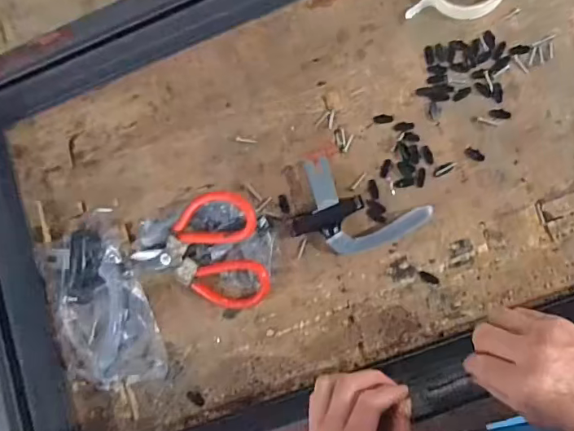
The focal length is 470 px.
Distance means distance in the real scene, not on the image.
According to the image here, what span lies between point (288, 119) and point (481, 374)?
35.1 cm

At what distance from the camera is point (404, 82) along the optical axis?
52.2cm

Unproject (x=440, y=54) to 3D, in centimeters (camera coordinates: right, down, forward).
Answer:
(17.5, -18.4, 51.3)

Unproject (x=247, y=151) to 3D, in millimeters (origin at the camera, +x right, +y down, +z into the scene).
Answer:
(-44, -77, 568)

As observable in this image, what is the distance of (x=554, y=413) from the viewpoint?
30.7 centimetres

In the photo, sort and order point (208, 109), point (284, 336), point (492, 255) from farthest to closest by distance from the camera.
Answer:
1. point (208, 109)
2. point (284, 336)
3. point (492, 255)

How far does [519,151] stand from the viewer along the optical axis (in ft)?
1.579

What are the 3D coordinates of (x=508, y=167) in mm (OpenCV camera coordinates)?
(242, -53, 482)

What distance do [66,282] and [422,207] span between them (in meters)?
0.418

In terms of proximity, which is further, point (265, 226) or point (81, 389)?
point (81, 389)

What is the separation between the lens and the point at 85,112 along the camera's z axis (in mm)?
637

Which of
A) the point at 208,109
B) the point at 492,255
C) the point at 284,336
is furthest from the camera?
the point at 208,109

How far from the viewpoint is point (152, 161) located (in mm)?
596

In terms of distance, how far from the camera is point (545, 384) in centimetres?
31.0

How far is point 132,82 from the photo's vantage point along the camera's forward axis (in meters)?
0.629

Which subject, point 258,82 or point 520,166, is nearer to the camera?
point 520,166

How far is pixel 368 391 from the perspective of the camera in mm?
385

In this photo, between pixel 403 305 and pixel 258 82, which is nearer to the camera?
pixel 403 305

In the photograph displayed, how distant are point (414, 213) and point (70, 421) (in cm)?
47.2

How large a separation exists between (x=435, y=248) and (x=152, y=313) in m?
0.337

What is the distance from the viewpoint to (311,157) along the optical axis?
0.524m

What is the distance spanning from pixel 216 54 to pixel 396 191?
0.285 m

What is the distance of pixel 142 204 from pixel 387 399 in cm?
36.9
